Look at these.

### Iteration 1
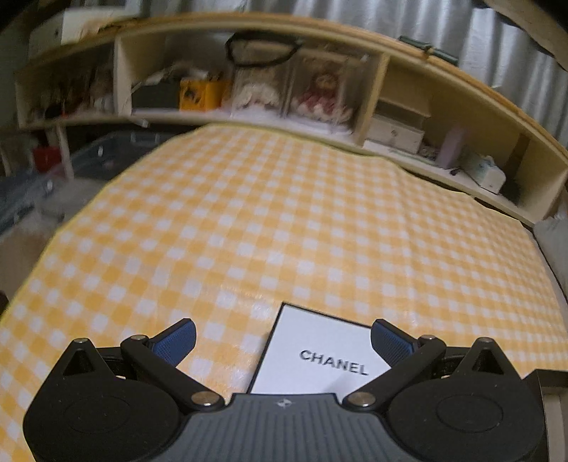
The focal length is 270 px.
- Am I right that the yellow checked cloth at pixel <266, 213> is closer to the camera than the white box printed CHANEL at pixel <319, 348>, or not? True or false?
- False.
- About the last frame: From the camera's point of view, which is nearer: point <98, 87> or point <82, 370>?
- Point <82, 370>.

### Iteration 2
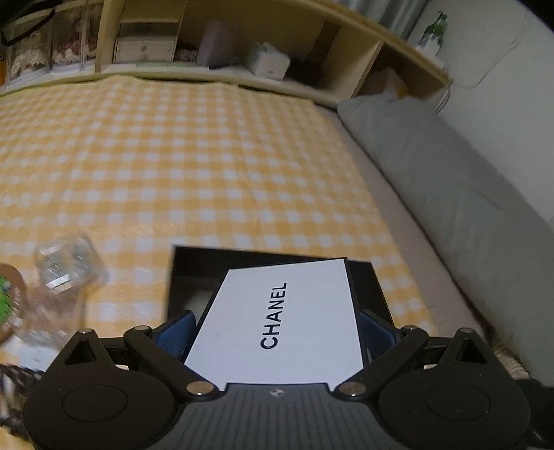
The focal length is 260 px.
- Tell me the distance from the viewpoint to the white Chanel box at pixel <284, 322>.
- 4.7 in.
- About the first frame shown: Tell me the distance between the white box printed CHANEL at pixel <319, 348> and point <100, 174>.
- 29.9 in.
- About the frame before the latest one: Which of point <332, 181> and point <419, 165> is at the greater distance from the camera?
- Point <419, 165>.
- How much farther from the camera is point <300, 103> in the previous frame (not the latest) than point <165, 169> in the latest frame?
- 10.9 in.
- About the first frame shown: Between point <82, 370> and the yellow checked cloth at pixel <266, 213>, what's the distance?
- 13.0 in.
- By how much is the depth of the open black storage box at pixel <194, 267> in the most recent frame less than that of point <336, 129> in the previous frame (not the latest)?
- 15.1 in.
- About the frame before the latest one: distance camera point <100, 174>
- 23.9 in.
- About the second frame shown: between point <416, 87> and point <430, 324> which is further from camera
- Point <416, 87>.
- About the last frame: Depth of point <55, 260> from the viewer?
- 7.9 in.
